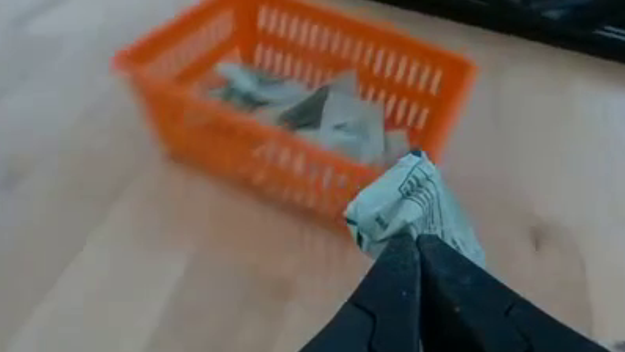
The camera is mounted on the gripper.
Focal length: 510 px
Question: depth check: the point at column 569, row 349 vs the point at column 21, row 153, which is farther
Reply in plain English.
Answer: The point at column 21, row 153, it's more distant.

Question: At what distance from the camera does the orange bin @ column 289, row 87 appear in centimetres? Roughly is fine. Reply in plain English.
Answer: Roughly 31 centimetres from the viewpoint.

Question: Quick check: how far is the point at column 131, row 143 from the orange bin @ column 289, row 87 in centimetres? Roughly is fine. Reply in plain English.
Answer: roughly 9 centimetres

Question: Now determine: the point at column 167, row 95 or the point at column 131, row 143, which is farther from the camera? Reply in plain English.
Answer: That's the point at column 131, row 143.

